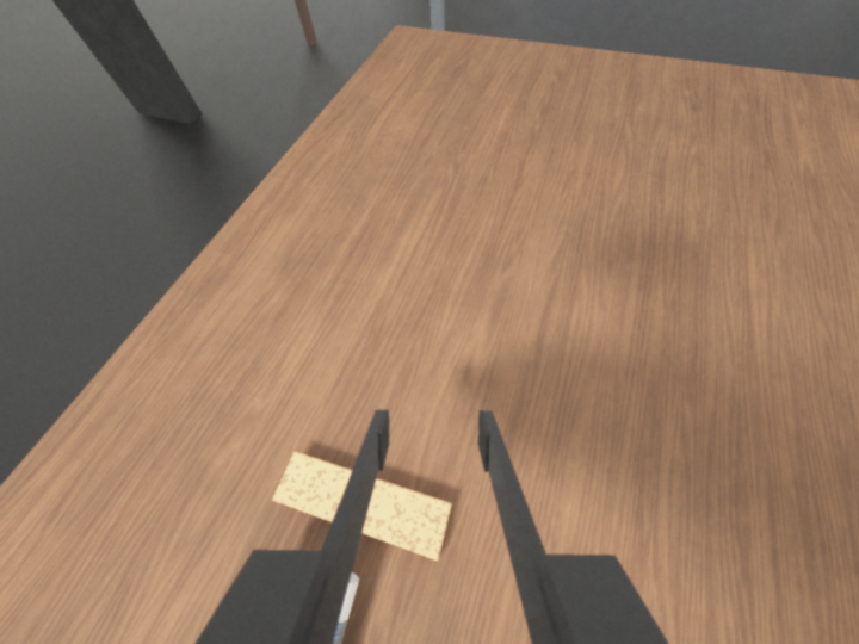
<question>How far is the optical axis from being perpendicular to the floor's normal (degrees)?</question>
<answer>about 61°</answer>
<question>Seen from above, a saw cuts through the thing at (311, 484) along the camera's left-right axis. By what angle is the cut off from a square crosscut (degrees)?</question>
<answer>about 68°</answer>
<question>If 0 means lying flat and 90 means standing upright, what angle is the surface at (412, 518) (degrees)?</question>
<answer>about 0°</answer>
